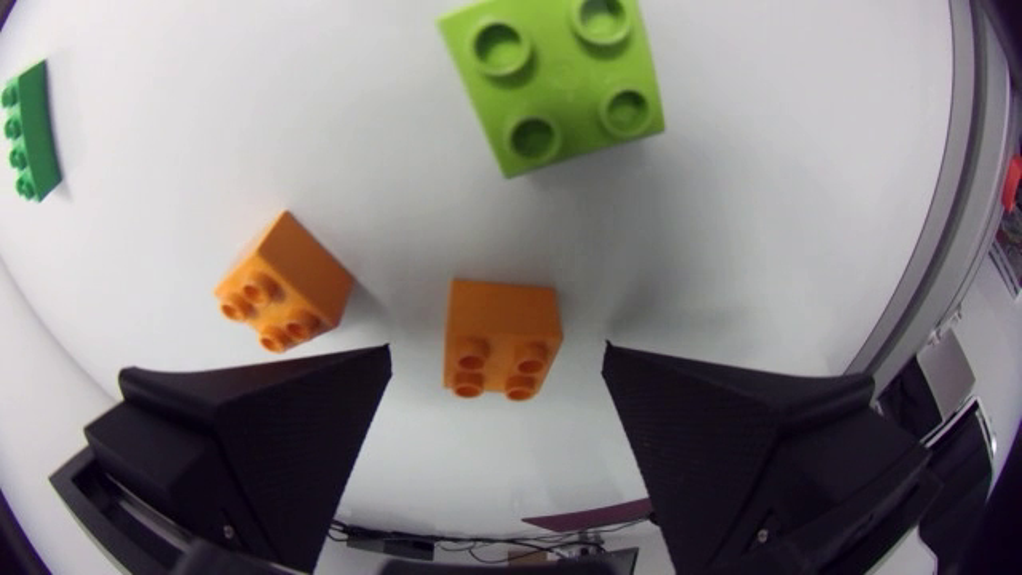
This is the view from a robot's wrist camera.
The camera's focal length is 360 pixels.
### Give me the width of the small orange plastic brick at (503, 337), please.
1.2 in or so.

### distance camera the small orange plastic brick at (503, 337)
Maybe 3.6 in.

